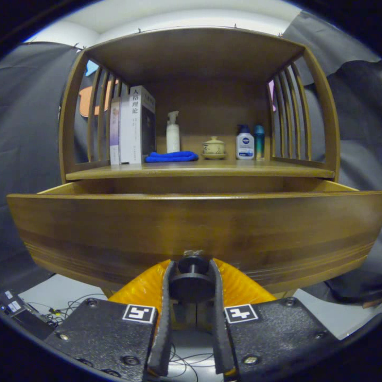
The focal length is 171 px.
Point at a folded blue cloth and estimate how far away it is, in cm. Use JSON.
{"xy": [171, 156], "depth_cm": 45.6}
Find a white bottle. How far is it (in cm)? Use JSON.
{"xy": [244, 143], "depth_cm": 54.0}
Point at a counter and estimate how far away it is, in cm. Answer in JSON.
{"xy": [195, 169], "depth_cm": 26.2}
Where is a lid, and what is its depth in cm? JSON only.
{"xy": [214, 140], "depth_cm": 52.3}
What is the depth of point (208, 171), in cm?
25.7
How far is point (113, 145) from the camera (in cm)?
44.1
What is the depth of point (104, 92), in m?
0.357
